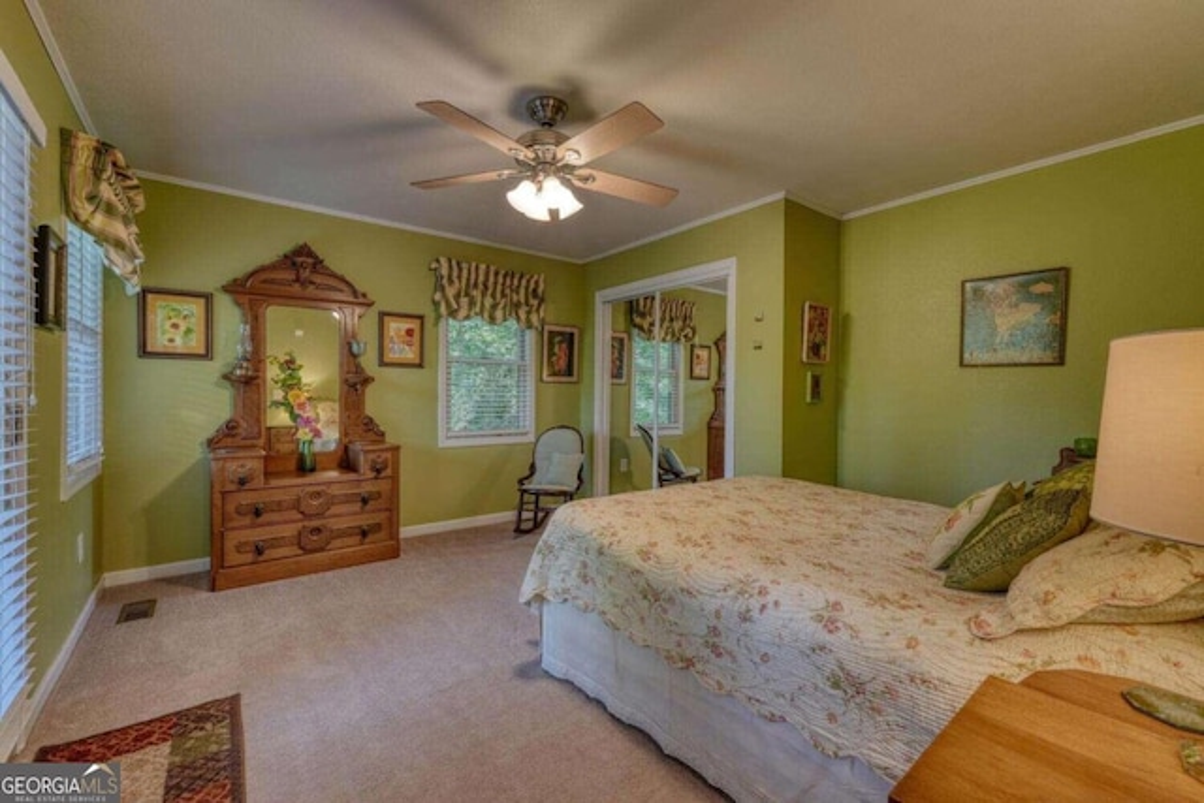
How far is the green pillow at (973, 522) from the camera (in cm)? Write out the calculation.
Edge pixels: (930, 566), (1022, 482)
Physical size ≈ 39.2 cm
Size in pixels = √((1022 − 930)² + (566 − 482)²) = 125 px
Focal length ≈ 510 px
Distance = focal length × physical size ÷ size in pixels = 510 × 39.2 ÷ 125 = 159.9 cm
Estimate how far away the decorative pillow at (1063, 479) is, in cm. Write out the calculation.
Edge pixels: (1033, 485), (1093, 484)
Physical size ≈ 19.3 cm
Size in pixels = √((1093 − 1033)² + (485 − 484)²) = 60 px
Distance = focal length × physical size ÷ size in pixels = 510 × 19.3 ÷ 60 = 164.1 cm
